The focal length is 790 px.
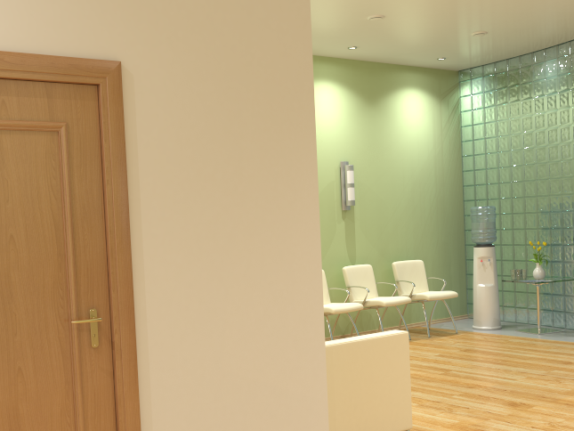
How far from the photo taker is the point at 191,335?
336cm

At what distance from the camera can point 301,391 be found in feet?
12.3

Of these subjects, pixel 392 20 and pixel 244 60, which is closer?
pixel 244 60

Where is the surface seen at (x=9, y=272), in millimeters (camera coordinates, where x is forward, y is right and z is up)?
(2887, -1036, -210)

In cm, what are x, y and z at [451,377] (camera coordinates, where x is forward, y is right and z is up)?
(700, 145, -143)

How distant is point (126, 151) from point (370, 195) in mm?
6817

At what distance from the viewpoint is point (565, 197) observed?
31.2 ft

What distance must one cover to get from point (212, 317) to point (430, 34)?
5.97m

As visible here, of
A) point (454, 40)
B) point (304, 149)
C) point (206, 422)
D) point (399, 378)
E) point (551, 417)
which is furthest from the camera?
point (454, 40)

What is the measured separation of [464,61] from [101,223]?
7.99 meters

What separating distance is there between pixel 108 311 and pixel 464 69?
338 inches

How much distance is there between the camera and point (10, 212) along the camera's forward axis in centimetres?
290

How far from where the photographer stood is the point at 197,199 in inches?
134

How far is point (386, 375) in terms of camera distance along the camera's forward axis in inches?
185

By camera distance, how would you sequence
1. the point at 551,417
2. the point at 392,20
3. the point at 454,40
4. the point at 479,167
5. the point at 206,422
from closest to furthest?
the point at 206,422 < the point at 551,417 < the point at 392,20 < the point at 454,40 < the point at 479,167

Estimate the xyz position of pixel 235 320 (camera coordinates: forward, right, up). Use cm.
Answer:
(351, -23, -47)

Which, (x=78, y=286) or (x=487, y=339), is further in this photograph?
(x=487, y=339)

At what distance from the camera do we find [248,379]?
3.54 metres

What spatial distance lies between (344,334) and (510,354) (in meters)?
2.14

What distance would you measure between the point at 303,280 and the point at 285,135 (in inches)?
27.2

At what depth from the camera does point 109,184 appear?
10.3 ft

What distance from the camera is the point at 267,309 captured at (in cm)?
363

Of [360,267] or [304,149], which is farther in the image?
[360,267]
